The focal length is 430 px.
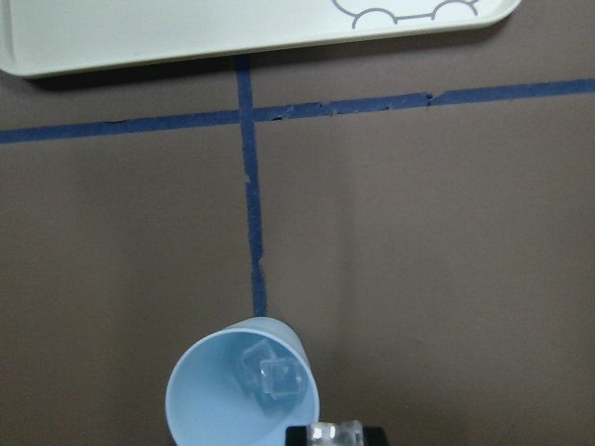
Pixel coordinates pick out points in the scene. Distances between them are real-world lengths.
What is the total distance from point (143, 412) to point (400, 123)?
0.270 metres

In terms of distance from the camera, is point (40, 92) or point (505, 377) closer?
point (505, 377)

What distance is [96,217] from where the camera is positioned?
30.7 centimetres

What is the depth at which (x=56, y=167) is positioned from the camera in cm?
30.9

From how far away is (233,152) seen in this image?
0.302 m

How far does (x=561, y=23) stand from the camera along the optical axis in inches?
11.45

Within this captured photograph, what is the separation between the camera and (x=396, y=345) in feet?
0.960

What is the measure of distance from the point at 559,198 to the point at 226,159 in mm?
228

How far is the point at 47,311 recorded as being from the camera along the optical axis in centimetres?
30.8

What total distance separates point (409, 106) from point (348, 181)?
0.066 metres

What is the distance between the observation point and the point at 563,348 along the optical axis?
0.286 m

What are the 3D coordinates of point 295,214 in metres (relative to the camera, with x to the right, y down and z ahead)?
(-0.002, -0.005, 0.298)

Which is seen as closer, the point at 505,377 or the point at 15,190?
the point at 505,377

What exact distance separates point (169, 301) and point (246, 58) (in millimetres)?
180

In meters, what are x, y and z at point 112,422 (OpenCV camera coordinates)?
(-0.131, 0.142, 0.303)

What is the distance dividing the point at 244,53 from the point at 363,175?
119mm

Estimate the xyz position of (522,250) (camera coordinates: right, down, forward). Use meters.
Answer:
(0.151, 0.019, 0.289)

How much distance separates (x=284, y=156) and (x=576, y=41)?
213 millimetres

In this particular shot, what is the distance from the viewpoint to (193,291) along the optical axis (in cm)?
30.2

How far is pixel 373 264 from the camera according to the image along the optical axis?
11.60 inches
